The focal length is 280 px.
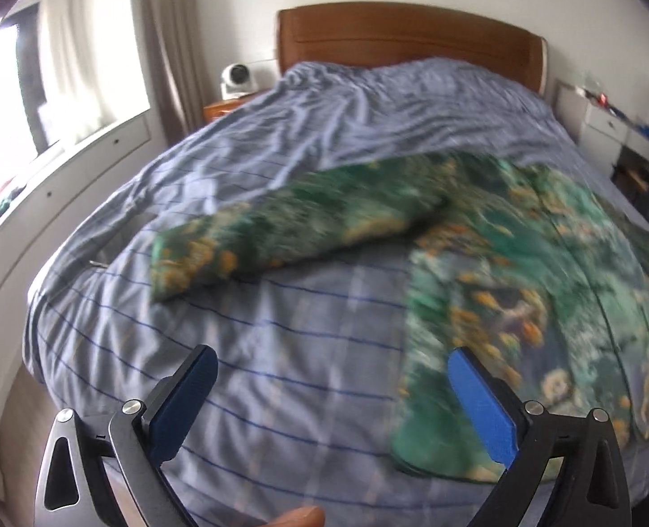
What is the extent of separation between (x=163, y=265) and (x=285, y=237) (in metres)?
0.15

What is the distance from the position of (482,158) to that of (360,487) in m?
0.58

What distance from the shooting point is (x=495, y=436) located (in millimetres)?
61

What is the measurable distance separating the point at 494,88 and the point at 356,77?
74.3cm

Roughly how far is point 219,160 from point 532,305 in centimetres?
61.4

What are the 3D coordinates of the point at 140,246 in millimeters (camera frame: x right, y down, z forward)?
(-284, -29, 361)

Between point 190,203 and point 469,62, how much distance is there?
1759mm

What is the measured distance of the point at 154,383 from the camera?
20.9 cm

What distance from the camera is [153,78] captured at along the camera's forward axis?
1.37 m

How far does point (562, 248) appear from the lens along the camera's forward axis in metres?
0.30

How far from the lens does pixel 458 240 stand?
31.9 cm

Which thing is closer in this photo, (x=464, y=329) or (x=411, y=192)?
(x=464, y=329)

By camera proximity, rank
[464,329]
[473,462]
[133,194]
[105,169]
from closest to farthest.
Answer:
[473,462]
[464,329]
[133,194]
[105,169]

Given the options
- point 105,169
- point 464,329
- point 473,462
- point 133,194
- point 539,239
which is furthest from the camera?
point 105,169

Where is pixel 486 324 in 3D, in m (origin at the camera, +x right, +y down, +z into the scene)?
(0.153, 0.057, 0.226)

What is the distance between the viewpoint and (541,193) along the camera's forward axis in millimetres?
418

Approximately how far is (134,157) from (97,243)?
158.1cm

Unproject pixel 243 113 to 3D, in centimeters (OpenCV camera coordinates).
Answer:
(-30.5, -55.9, 89.7)

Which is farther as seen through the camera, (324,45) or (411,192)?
(324,45)

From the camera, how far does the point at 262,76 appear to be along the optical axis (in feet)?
5.62

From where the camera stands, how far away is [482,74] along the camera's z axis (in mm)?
1063

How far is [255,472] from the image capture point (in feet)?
0.55
